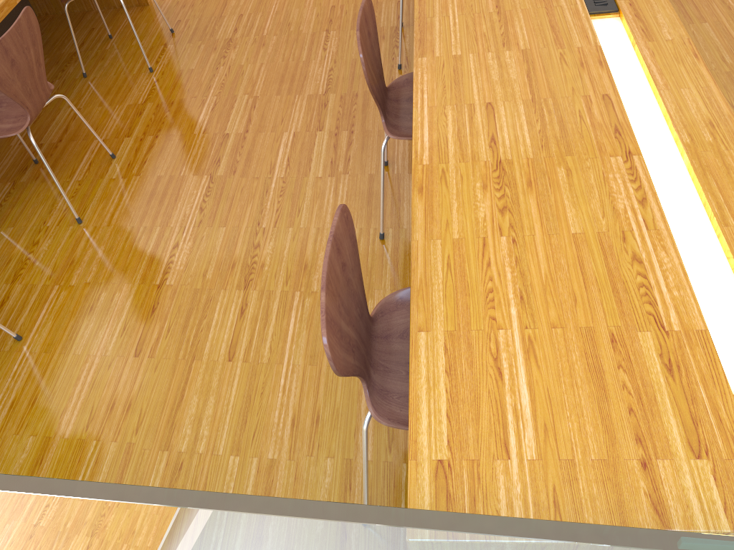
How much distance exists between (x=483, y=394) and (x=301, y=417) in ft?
2.71

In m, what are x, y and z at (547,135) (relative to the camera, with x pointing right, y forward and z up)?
(0.43, 1.53, 0.33)

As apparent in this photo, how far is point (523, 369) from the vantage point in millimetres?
1100

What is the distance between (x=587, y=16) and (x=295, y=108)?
1.37 m

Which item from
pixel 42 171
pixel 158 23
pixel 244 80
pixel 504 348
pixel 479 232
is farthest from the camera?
pixel 158 23

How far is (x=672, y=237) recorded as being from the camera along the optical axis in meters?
1.26

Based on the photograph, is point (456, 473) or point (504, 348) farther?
point (504, 348)

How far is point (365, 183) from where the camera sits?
7.99 feet

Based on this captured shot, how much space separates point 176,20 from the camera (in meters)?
3.60

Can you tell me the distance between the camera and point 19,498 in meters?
0.89

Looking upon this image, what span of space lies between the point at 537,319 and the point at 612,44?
3.43 feet

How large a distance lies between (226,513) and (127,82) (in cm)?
287

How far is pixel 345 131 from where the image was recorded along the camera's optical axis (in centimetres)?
268

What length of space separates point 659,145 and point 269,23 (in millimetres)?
2530

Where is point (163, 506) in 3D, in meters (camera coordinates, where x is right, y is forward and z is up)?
(-0.27, 0.84, -0.30)

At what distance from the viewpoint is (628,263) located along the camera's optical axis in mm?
1229

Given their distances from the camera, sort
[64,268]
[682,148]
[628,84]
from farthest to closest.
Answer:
[64,268]
[628,84]
[682,148]

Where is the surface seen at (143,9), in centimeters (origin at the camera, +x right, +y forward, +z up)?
(-132, 376, 157)

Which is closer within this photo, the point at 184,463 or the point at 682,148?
the point at 682,148

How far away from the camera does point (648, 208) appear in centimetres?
132

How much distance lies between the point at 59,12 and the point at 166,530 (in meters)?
3.88

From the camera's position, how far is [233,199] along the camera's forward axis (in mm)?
2466

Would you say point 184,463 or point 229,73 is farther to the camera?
point 229,73
